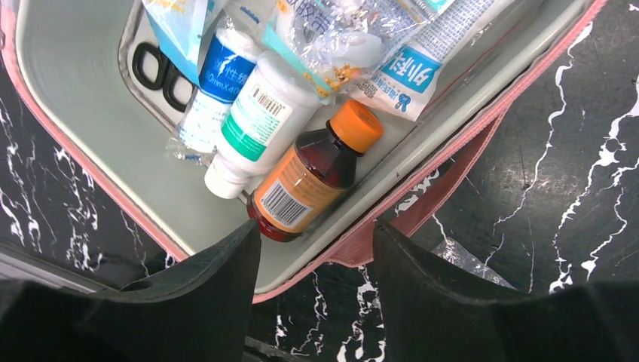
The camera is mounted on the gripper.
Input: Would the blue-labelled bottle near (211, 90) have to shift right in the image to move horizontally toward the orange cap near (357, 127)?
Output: yes
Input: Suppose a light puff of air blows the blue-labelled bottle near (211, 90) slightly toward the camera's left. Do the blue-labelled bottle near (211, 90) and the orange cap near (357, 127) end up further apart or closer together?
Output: further apart
